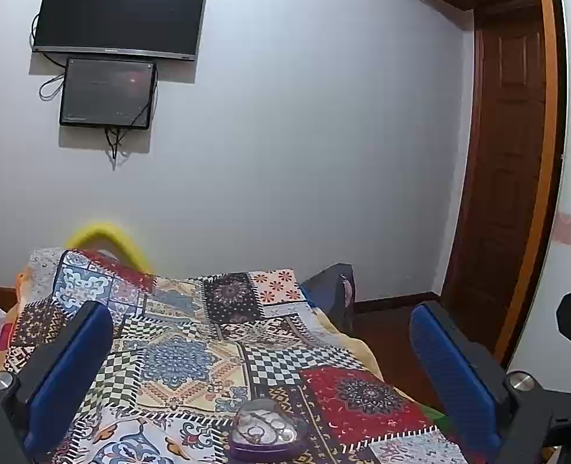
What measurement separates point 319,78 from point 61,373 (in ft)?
5.877

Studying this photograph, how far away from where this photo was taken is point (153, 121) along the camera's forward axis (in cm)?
143.4

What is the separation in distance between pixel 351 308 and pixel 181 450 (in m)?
1.417

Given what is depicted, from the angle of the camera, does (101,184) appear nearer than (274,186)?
Yes

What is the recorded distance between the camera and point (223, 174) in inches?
63.63

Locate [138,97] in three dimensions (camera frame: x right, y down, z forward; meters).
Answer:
(-0.602, -0.546, 1.322)

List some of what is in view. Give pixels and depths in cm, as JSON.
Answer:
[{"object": "patchwork bedspread", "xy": [167, 364], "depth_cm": 52.7}, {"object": "TV", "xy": [120, 9], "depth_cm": 117.7}, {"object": "purple heart-shaped jewelry box", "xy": [266, 430], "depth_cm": 42.1}]

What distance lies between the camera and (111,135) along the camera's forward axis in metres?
1.380

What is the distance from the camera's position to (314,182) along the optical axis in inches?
70.94

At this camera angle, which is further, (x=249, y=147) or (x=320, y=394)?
(x=249, y=147)

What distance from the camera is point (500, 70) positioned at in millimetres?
1755

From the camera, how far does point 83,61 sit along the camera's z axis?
1.187 metres

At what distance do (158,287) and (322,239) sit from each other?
1.115 m

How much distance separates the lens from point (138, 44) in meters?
1.255

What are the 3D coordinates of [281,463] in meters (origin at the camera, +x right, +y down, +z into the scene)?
(0.000, 0.289, 0.383)

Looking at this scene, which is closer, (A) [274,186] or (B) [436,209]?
(A) [274,186]

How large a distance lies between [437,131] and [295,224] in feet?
3.573

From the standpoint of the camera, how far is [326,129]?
175.0 centimetres
